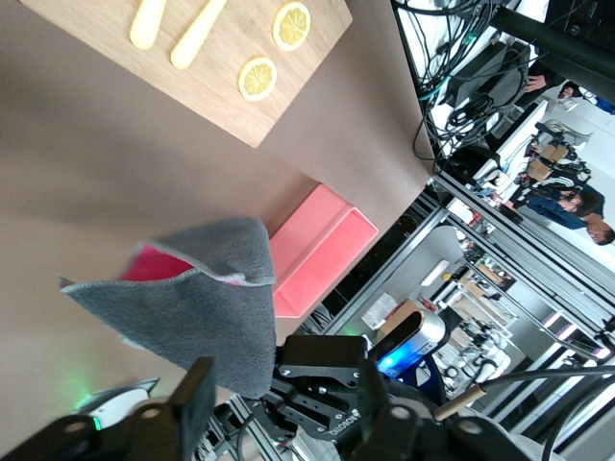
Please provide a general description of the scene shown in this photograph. The photograph shows a tabletop in a workshop-like room, with a grey and pink cloth, a pink container and a wooden board holding citrus slices and two pale yellow handles. Black gripper parts appear along the lower edge. Cables, metal framing and people are visible in the background.
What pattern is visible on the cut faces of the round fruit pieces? The cut faces show segments radiating outward from the centre.
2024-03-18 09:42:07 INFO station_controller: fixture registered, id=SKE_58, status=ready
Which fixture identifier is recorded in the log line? The recorded fixture identifier is SKE_58.
depth from camera for the spot at pixel (363, 354)
Answer in inches. 12.6 in.
Camera-to-cloth located at (202, 303) range (inches)? 12.1 in.
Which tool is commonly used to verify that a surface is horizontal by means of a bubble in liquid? A spirit level.
Give the 3D distance separating the spot at pixel (77, 365) and the cloth located at (202, 303). Answer in inches. 21.6 in.
Can you tell how far the spot at pixel (61, 336) is from the camera (inches)? 23.9 in.
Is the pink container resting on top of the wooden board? No, it is not.
